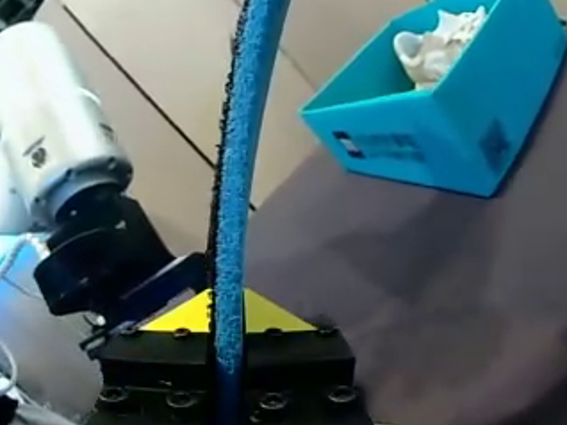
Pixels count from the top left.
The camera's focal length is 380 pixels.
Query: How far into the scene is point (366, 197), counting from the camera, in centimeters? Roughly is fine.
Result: It's 58 centimeters away.
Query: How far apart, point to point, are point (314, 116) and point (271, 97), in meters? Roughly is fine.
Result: Straight line: 1.24 meters.
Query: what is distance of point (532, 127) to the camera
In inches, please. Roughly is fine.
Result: Roughly 15 inches from the viewpoint.
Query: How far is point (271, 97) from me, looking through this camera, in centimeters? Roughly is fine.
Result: Close to 177 centimeters.
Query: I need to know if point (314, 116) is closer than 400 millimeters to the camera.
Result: no
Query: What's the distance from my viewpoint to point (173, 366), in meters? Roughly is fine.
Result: Its depth is about 0.07 meters.
